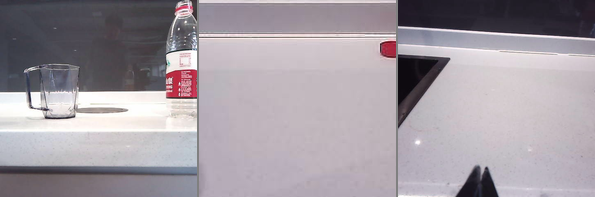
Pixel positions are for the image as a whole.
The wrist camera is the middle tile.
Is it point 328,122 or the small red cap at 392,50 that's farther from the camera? the small red cap at 392,50
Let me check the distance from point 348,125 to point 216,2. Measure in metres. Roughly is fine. about 0.35 m
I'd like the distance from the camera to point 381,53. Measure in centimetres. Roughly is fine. about 57 cm
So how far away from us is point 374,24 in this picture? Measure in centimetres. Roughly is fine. about 64 cm
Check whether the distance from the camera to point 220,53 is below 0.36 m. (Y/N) N
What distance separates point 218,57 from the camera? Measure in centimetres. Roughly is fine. about 59 cm
